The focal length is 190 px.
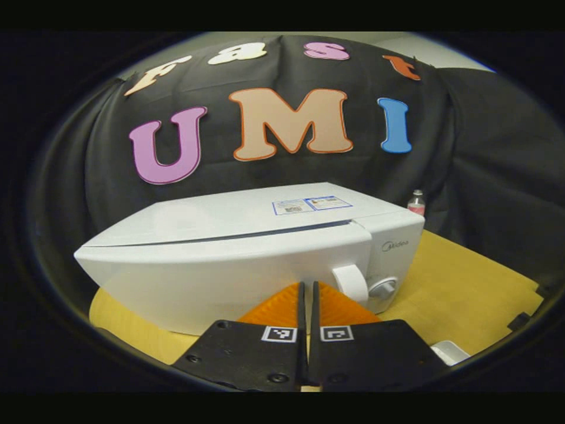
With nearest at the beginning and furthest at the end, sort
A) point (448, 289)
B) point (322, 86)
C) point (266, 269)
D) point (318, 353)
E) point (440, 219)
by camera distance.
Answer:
1. point (318, 353)
2. point (266, 269)
3. point (448, 289)
4. point (322, 86)
5. point (440, 219)

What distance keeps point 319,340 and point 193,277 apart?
104 mm

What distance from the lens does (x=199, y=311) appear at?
143 millimetres

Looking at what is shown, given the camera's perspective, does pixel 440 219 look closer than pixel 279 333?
No

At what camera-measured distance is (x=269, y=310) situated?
0.095 metres

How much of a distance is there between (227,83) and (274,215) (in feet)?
1.699

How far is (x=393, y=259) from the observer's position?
15.6 centimetres

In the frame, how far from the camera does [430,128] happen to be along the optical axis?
0.528 metres

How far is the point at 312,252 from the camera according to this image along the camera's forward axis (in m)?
0.127

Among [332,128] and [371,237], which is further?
[332,128]

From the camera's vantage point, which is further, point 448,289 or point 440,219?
point 440,219

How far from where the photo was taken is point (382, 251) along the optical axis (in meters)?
0.147

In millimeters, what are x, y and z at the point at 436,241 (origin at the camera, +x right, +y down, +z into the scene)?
(480, 105, 440)

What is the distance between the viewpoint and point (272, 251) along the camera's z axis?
0.125m

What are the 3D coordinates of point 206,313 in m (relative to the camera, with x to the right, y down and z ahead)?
(-0.076, 0.108, 0.145)

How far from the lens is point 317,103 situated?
1.573 ft

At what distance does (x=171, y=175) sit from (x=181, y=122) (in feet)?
0.602

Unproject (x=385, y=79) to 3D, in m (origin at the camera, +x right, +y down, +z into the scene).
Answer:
(0.370, -0.597, 0.471)

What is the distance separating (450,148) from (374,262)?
0.831m

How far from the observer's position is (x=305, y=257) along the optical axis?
5.04 inches

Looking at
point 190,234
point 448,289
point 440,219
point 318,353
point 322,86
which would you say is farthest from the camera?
point 440,219

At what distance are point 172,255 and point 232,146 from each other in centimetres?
45.2

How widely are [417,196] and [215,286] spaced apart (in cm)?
58.6
